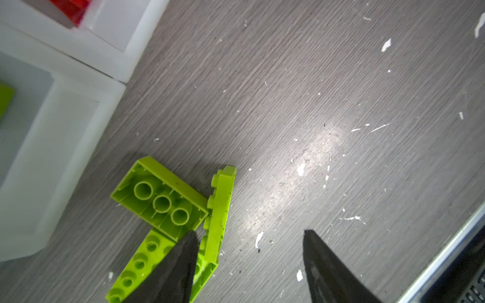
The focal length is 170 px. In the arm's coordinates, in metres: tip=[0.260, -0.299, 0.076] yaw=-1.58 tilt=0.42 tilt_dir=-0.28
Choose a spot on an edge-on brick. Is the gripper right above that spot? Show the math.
Edge-on brick: pixel (220, 210)
Spot straight below the gripper: (238, 198)
Offset right in the picture ≈ -0.015 m
Offset up in the picture ≈ 0.005 m, ignoring height (the point only appears below the landing spot because of the viewpoint)
Picture right, in the arm's axes = (cos(yaw), sin(yaw)) = (cos(-1.58), sin(-1.58)) = (-0.009, -1.000)
Picture up, in the arm's axes = (-sin(yaw), cos(yaw)) = (1.000, -0.009)
Move = offset right × picture right + offset up × picture up = -0.015 × (-0.009, -1.000) + 0.005 × (1.000, -0.009) = (0.005, 0.015) m
Target = tip + move = (0.260, -0.299) + (0.005, 0.015) = (0.265, -0.284) m
Distance to move = √(0.005² + 0.015²) = 0.016 m
Lined up (within 0.02 m)? 0.016 < 0.02, so yes
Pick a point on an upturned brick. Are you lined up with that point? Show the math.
Upturned brick: pixel (159, 202)
Spot straight below the gripper: (238, 198)
Offset right in the picture ≈ -0.062 m
Offset up in the picture ≈ 0.007 m, ignoring height (the point only appears below the landing spot because of the viewpoint)
Picture right, in the arm's axes = (cos(yaw), sin(yaw)) = (cos(-1.58), sin(-1.58)) = (-0.009, -1.000)
Picture up, in the arm's axes = (-sin(yaw), cos(yaw)) = (1.000, -0.009)
Move = offset right × picture right + offset up × picture up = -0.062 × (-0.009, -1.000) + 0.007 × (1.000, -0.009) = (0.008, 0.062) m
Target = tip + move = (0.260, -0.299) + (0.008, 0.062) = (0.268, -0.237) m
Distance to move = √(0.008² + 0.062²) = 0.063 m
Lined up (within 0.02 m)? 0.063 ≥ 0.02, so no
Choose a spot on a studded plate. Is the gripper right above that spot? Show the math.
Studded plate: pixel (139, 259)
Spot straight below the gripper: (238, 198)
Offset right in the picture ≈ -0.077 m
Offset up in the picture ≈ -0.033 m
Picture right, in the arm's axes = (cos(yaw), sin(yaw)) = (cos(-1.58), sin(-1.58)) = (-0.009, -1.000)
Picture up, in the arm's axes = (-sin(yaw), cos(yaw)) = (1.000, -0.009)
Move = offset right × picture right + offset up × picture up = -0.077 × (-0.009, -1.000) + (-0.033) × (1.000, -0.009) = (-0.032, 0.077) m
Target = tip + move = (0.260, -0.299) + (-0.032, 0.077) = (0.228, -0.222) m
Distance to move = √((-0.032)² + 0.077²) = 0.083 m
Lined up (within 0.02 m)? 0.083 ≥ 0.02, so no
